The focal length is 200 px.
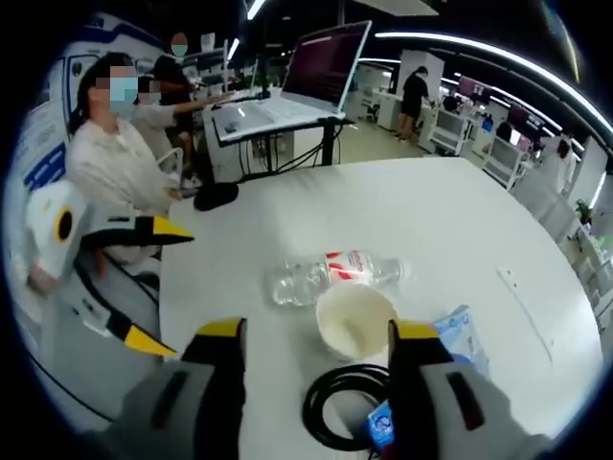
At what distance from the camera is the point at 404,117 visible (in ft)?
9.105

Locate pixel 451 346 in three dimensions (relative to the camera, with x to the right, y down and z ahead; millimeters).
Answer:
(175, 146, 183)

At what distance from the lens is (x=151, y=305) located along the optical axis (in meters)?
0.211

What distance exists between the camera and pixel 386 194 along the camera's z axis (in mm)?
429

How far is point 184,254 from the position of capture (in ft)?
0.925

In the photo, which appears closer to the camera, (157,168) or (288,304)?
(288,304)

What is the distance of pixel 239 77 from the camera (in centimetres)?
322.5

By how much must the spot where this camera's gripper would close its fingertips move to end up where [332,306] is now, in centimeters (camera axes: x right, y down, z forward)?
(0.5, 1.3, 5.0)

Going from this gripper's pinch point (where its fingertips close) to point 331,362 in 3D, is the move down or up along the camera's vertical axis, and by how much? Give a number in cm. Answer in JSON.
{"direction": "down", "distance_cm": 9.0}

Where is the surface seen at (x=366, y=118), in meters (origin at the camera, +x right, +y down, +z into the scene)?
(1.169, -2.632, 3.981)

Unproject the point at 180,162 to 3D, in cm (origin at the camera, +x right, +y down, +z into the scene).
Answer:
(-102.3, -53.3, 120.3)

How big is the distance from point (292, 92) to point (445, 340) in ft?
2.240

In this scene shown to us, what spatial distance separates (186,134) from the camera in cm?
129.3

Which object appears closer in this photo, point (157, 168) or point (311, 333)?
point (311, 333)

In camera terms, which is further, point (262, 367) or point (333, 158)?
point (333, 158)

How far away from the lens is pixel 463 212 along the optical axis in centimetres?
40.8

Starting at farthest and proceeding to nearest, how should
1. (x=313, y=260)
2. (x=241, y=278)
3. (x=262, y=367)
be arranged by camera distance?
(x=313, y=260)
(x=241, y=278)
(x=262, y=367)

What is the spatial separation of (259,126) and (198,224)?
0.212m

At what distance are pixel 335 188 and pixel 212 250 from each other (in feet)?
0.930

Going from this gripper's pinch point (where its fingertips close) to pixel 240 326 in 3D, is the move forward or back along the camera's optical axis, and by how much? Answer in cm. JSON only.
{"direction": "back", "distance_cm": 3.5}

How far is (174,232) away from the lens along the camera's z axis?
0.168m

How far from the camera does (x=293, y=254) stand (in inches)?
11.77

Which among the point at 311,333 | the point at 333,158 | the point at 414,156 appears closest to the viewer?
the point at 311,333

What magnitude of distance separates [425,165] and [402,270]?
519 millimetres

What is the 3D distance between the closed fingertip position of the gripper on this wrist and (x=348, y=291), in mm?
52

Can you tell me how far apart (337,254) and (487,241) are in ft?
1.270

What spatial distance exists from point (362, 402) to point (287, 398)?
0.264ft
